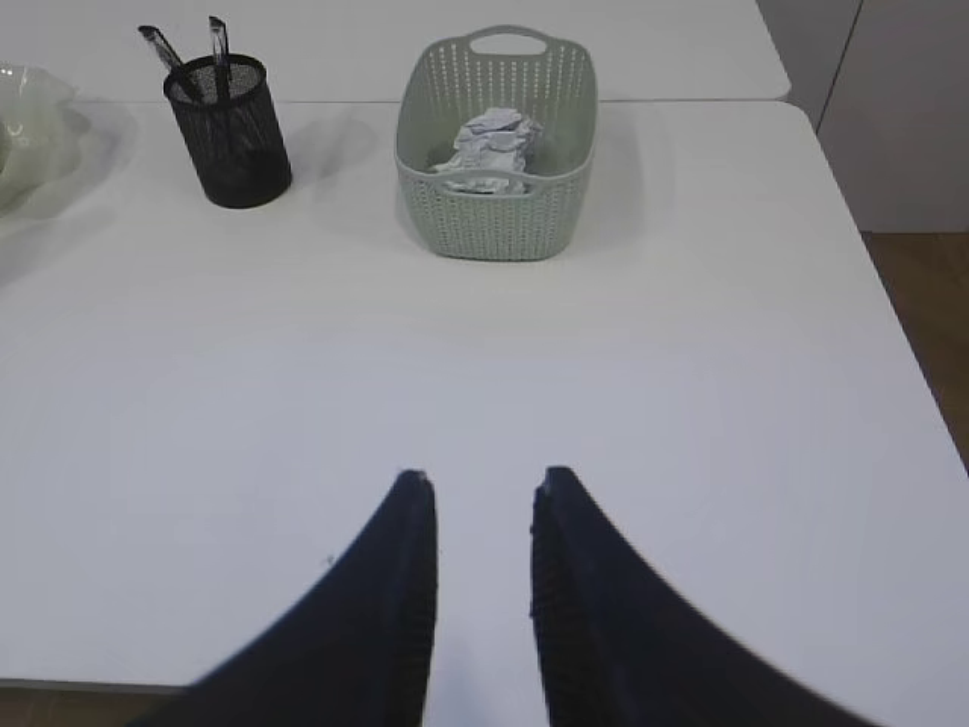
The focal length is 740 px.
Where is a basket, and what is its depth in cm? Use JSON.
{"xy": [456, 82], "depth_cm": 69.0}
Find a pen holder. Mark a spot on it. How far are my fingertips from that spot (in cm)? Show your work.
Where the fingertips would meet: at (480, 490), depth ≈ 12.1 cm
Pen holder: at (233, 140), depth ≈ 61.1 cm
Forward = object depth - fingertip depth = 61.1 - 12.1 = 49.0 cm
Right of the fingertips ≈ -20.6 cm
Down from the fingertips ≈ -18.5 cm
Distance = √(forward² + right² + down²) = √(49.0² + (-20.6)² + (-18.5)²) = 56.3 cm
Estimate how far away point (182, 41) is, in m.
0.87
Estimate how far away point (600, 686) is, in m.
0.07
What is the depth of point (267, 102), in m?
0.62
